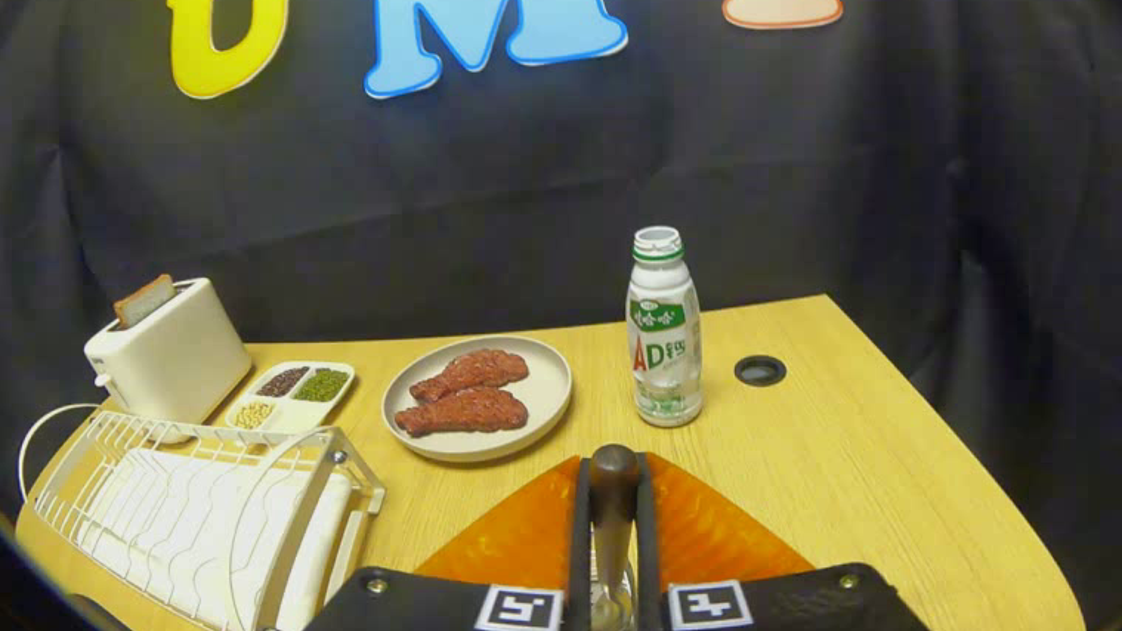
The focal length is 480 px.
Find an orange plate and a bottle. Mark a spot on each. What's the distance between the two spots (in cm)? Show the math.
Orange plate: pixel (529, 538), depth ≈ 8.8 cm
Bottle: pixel (664, 327), depth ≈ 38.2 cm
Offset in the image plane ≈ 5.7 cm
Depth offset = 38.2 − 8.8 = 29.4 cm
Distance = √(offset in the image plane² + depth offset²) = √(5.7² + 29.4²) = 29.9 cm
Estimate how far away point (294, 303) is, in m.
0.671
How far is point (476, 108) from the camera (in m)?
0.582
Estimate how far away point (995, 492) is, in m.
0.259
